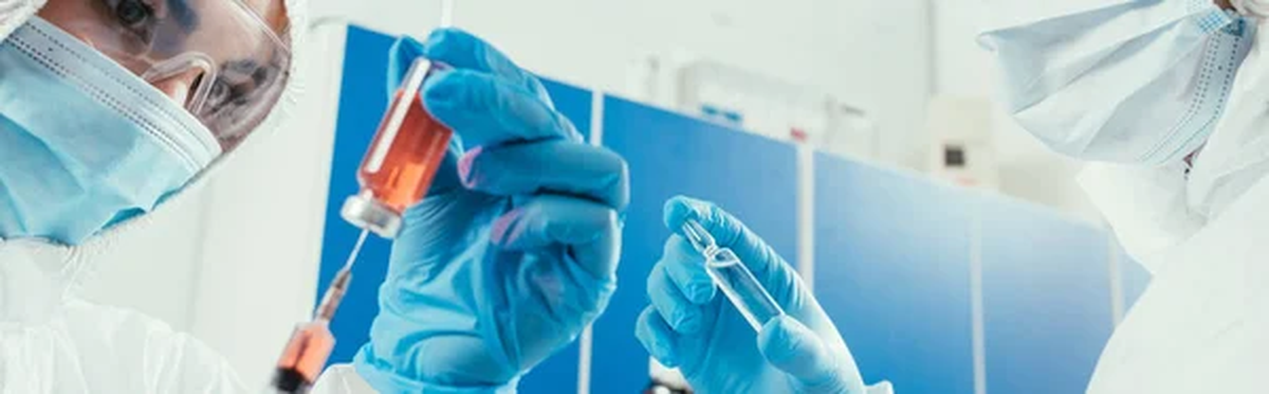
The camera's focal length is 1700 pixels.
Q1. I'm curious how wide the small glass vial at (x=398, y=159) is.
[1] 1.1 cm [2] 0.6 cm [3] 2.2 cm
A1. 3

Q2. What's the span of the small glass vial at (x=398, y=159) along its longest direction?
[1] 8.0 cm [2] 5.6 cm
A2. 2

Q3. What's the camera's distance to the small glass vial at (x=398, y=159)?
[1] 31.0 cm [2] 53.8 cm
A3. 2

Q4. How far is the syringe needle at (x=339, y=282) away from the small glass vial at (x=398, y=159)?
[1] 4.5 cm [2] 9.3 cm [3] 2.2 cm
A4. 1

